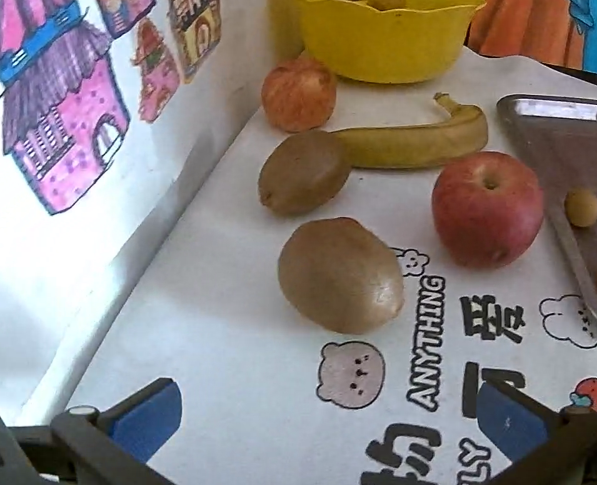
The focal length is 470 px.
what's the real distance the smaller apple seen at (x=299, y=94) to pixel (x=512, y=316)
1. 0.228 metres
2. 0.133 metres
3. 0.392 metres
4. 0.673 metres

1.

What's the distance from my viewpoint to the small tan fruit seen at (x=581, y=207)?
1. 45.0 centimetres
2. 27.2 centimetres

2.

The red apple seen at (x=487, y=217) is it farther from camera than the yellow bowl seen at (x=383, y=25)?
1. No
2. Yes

1.

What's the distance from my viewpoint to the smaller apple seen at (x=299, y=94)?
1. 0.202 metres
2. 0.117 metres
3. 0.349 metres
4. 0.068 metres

3.

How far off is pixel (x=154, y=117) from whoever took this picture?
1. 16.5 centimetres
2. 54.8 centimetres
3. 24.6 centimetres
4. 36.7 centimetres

3.

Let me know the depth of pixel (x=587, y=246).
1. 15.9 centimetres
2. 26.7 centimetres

2.

